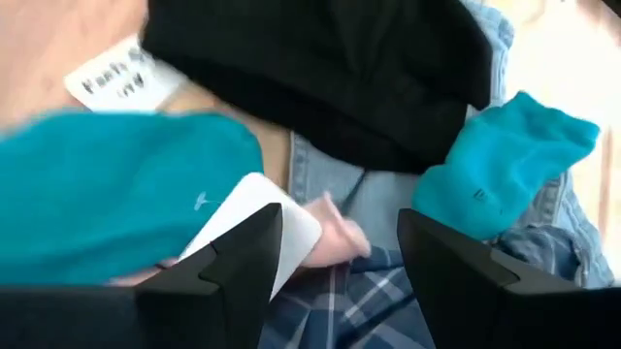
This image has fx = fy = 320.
**Question:** A sideways reach starts at the light blue denim at (372, 193) and ends at the white card at (123, 81). Which image direction is that, left or right?
1: left
2: right
**Answer:** 1

**Question:** Viewed upside down, would the light blue denim at (372, 193) look lower in the photo than the white card at (123, 81)?
1: yes
2: no
**Answer:** 2

**Question:** Suppose the wrist-camera picture is spun 180 degrees. Of the white card at (123, 81) or the light blue denim at (372, 193), which ends up closer to the image's top?
1: the light blue denim
2: the white card
**Answer:** 1

**Question:** In a frame centered on the white card at (123, 81) with image x pointing right, is the x coordinate of the light blue denim at (372, 193) positive or negative?
1: negative
2: positive
**Answer:** 2

